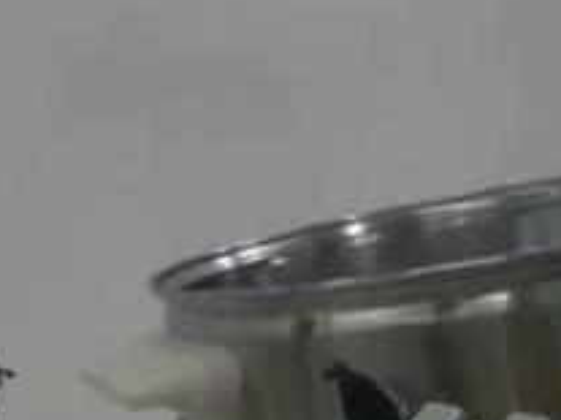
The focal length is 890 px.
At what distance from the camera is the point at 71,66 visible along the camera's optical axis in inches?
27.35

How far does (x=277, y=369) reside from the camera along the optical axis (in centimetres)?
32.5

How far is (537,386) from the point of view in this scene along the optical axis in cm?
29.9

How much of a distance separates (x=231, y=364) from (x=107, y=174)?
40.0 centimetres

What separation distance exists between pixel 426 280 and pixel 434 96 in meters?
0.51

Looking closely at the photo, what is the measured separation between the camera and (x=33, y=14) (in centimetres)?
68.3

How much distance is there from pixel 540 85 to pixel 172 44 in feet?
1.07

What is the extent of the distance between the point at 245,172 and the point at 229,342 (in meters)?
0.41

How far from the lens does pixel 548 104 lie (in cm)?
82.5

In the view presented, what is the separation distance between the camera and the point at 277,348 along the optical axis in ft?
1.07

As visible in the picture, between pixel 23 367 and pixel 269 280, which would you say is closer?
pixel 269 280

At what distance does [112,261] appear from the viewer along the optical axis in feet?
2.35

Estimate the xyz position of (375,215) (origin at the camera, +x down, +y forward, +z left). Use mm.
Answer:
(3, 549, -54)

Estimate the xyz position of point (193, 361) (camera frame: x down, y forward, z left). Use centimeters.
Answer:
(5.9, 34.8, 3.5)

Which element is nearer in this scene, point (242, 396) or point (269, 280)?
point (242, 396)

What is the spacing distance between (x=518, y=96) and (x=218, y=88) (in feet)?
0.88

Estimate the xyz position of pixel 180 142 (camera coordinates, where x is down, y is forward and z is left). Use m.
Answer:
(-0.055, 0.725, 0.083)

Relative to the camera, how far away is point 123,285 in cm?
72.0

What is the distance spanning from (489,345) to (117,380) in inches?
5.44

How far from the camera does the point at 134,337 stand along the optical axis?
0.72 meters

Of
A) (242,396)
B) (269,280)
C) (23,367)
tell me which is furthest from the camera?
(23,367)

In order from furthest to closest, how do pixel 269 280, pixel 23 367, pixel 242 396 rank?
pixel 23 367 → pixel 269 280 → pixel 242 396
